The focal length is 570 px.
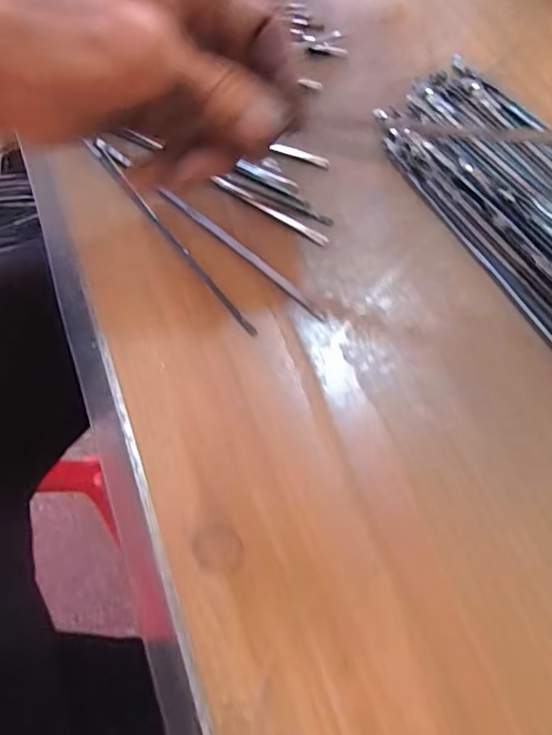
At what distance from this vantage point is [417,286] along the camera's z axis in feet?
0.946

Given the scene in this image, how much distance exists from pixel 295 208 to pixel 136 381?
0.120 metres

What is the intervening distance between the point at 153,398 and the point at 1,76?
0.525ft

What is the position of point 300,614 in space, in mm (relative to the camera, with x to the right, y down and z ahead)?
(11, 88, 259)

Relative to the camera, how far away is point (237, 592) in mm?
263

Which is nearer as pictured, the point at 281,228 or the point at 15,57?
the point at 15,57

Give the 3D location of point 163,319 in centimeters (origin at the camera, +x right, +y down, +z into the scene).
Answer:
(-5.6, -3.0, 29.7)

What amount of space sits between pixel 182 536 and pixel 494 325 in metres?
0.171

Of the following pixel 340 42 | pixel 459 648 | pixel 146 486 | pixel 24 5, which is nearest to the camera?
pixel 24 5

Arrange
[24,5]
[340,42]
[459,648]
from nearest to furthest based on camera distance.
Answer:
[24,5] < [459,648] < [340,42]

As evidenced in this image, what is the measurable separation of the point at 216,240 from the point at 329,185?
71mm

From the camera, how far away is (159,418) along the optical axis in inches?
11.30

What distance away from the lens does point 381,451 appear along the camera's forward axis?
0.270 m

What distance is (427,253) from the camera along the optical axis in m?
0.292

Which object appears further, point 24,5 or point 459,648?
point 459,648

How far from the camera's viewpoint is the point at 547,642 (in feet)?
0.814

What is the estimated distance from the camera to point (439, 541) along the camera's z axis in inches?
10.25

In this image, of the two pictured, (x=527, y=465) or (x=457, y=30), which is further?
(x=457, y=30)

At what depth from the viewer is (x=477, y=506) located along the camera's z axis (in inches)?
10.30

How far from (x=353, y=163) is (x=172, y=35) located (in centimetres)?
15.8

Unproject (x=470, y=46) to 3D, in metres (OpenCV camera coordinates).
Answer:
(0.129, -0.212, 0.323)

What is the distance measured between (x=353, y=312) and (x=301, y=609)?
0.126 meters

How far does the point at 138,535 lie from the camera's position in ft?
0.906
